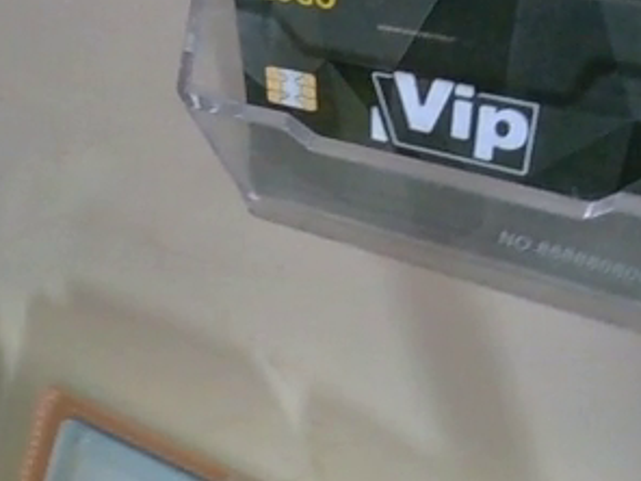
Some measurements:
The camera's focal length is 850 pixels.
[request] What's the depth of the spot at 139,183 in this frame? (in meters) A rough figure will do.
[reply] 0.22 meters
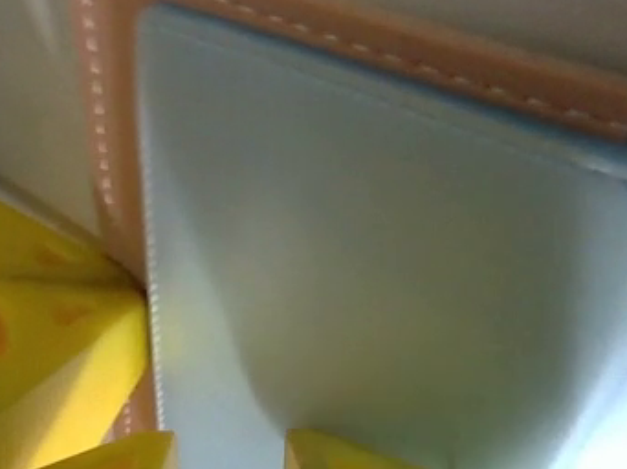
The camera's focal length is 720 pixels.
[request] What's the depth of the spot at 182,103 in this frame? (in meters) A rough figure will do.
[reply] 0.08 meters
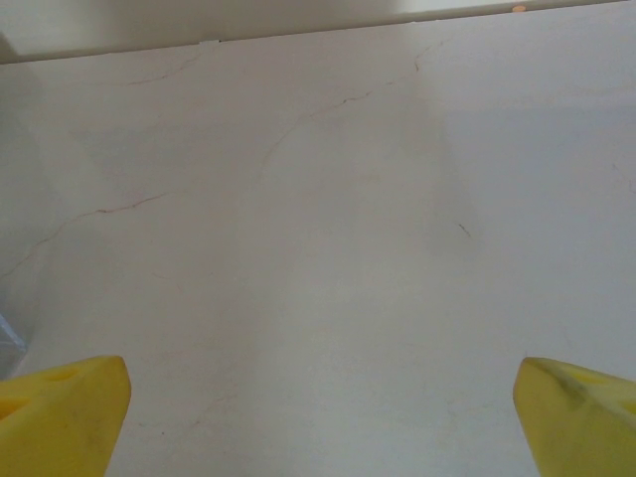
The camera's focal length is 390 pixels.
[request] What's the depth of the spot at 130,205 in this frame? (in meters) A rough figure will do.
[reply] 0.26 meters
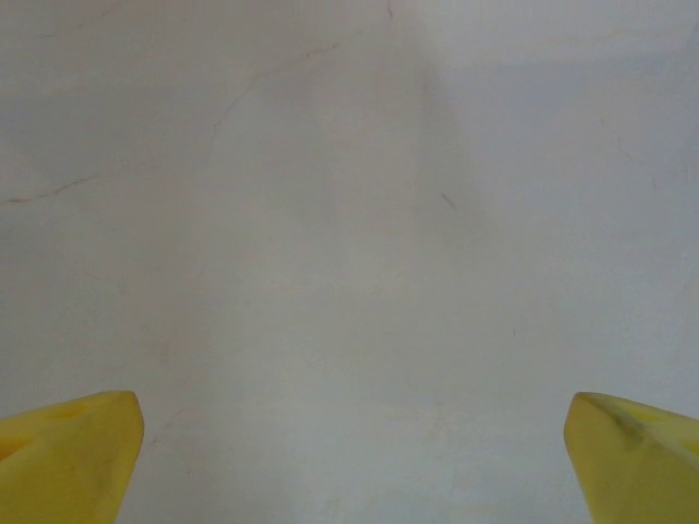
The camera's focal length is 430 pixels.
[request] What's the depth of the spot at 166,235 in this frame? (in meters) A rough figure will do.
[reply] 0.20 meters
